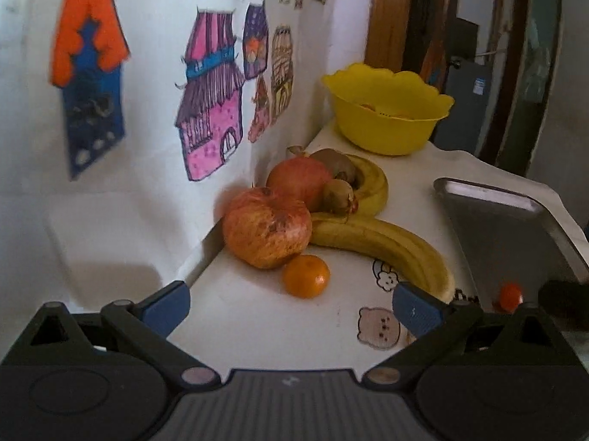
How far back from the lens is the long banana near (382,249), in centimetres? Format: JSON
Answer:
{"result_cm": 25.6}
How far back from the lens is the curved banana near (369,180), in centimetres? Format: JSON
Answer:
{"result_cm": 35.3}
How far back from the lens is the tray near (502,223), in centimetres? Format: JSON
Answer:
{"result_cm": 34.6}
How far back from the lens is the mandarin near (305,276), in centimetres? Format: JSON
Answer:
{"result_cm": 22.0}
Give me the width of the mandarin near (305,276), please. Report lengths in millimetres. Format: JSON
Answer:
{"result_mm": 35}
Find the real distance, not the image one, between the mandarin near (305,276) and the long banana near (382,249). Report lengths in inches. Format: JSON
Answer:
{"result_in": 3.0}
